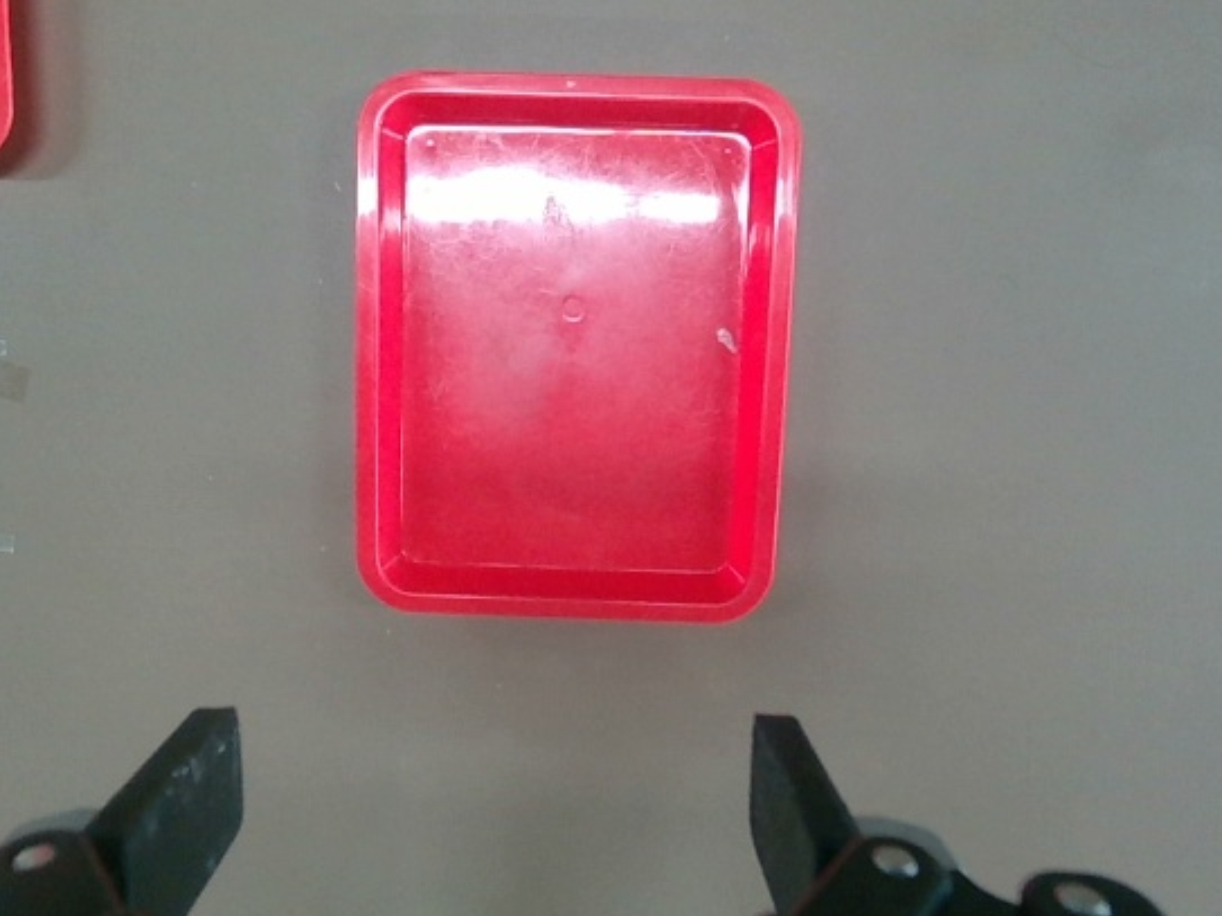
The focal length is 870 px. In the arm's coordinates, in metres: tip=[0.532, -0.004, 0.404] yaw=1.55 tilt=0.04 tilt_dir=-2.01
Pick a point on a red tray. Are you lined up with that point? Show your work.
Red tray: at (574, 239)
Where the gripper would land: (562, 446)
Offset right in the image ≈ 0.010 m
Offset up in the image ≈ 0.131 m
Image right, in the arm's axes = (cos(yaw), sin(yaw)) = (cos(1.55), sin(1.55)) = (0.021, 1.000)
Image up, in the arm's axes = (-sin(yaw), cos(yaw)) = (-1.000, 0.021)
Move = offset right * image right + offset up * image up = 0.010 * (0.021, 1.000) + 0.131 * (-1.000, 0.021) = (-0.131, 0.013) m
Target = tip + move = (0.532, -0.004) + (-0.131, 0.013) = (0.401, 0.009) m
Distance to move = sqrt((-0.131)^2 + 0.013^2) = 0.132 m
Lined up (within 0.02 m)? 0.132 >= 0.02, so no
